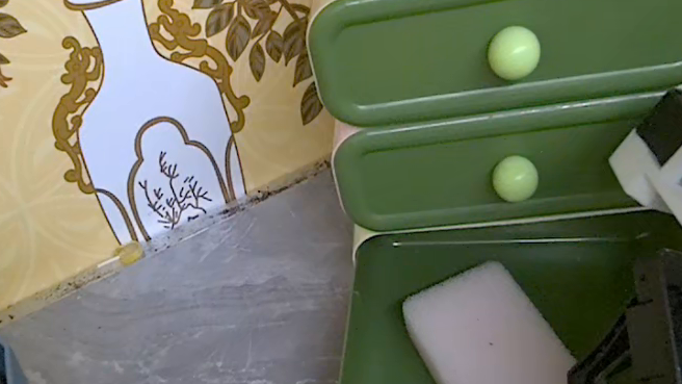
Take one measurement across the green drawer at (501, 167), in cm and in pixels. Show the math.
Physical span ≈ 5.5 cm
Edge pixels: (495, 113), (507, 219)
Apparent span = sqrt((507 - 495)^2 + (219 - 113)^2) = 107 px
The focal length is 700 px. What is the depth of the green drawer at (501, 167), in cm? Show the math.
Distance = focal length * physical span / apparent span = 700 * 5.5 / 107 = 36.0 cm
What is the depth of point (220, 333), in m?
0.50
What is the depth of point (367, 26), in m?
0.32
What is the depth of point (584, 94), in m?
0.32
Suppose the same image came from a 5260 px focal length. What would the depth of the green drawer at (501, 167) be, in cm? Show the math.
Distance = focal length * physical span / apparent span = 5260 * 5.5 / 107 = 270.4 cm
